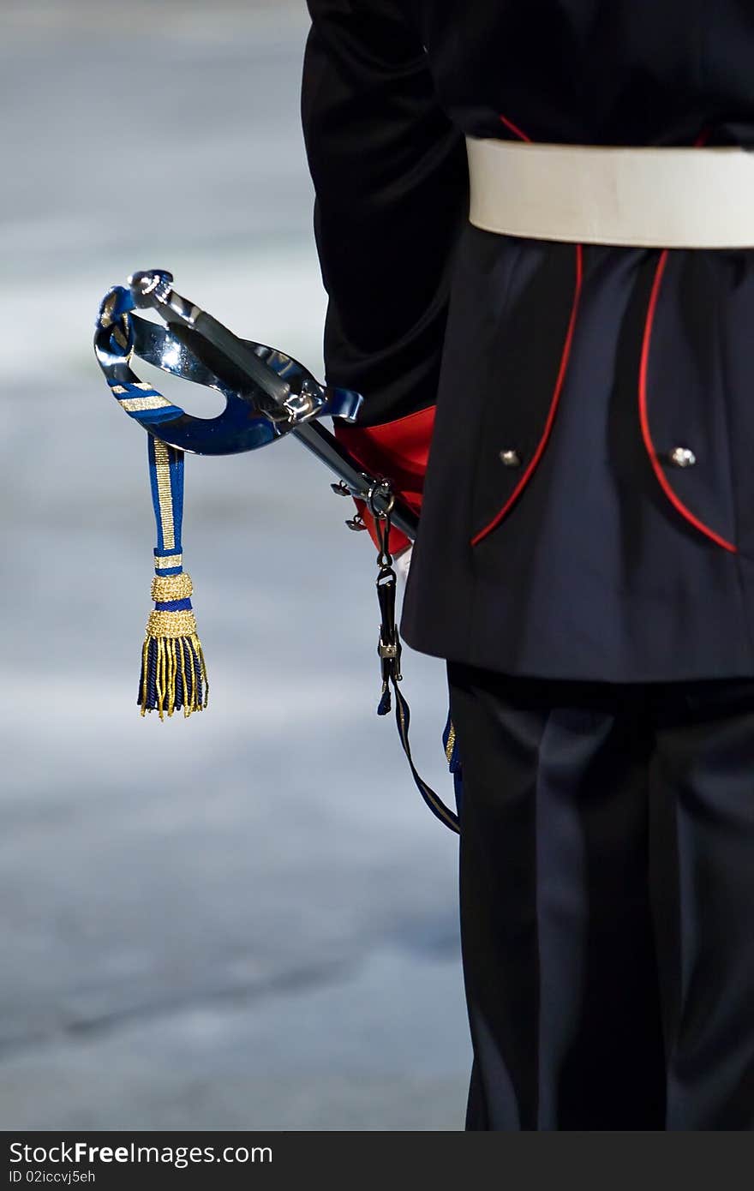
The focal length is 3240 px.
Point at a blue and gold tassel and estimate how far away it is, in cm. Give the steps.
Position in the image: (170, 601)
Edges: (158, 439), (170, 715)
Apparent span = √((170 − 158)² + (715 − 439)²) = 276 px
Physical span ≈ 16.0 cm
Depth = focal length × physical span ÷ apparent span = 3240 × 16.0 ÷ 276 = 187.8 cm
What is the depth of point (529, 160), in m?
1.63
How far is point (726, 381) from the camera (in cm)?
157.2
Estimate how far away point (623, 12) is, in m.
1.54
